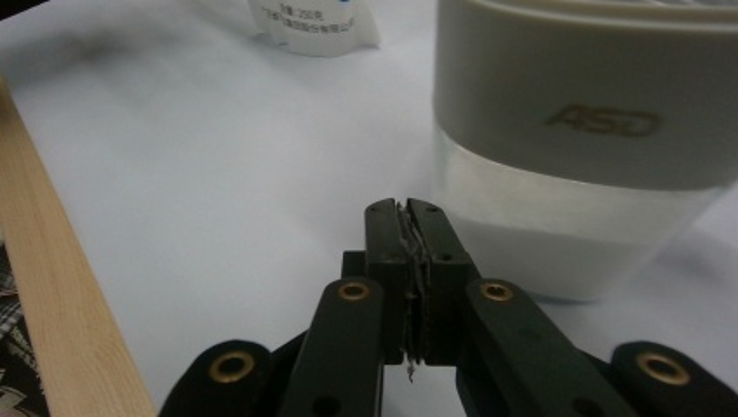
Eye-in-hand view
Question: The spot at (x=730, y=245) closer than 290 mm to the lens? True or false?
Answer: true

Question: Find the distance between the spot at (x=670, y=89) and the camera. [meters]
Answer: about 0.062 m

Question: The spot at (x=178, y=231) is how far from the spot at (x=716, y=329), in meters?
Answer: about 0.211 m

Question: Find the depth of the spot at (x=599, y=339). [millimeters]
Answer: about 127 mm

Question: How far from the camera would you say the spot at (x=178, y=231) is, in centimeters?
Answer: about 17.5 cm

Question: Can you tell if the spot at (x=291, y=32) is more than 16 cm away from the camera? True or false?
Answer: true

